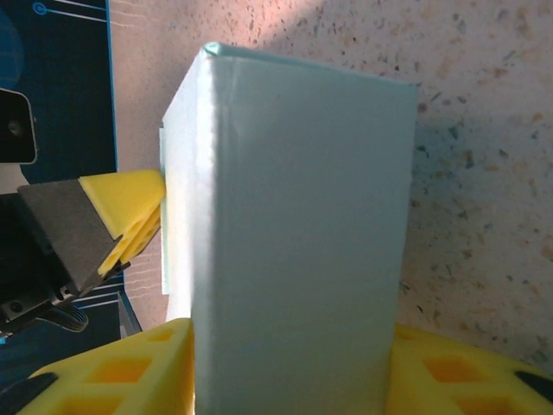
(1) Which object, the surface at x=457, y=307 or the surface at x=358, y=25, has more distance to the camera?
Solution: the surface at x=358, y=25
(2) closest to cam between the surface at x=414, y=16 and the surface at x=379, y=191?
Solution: the surface at x=379, y=191
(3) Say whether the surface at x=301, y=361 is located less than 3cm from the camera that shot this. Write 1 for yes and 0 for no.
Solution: 0
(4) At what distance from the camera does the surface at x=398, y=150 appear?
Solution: ~6.5cm
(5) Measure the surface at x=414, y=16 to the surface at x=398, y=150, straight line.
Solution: ~5.7cm
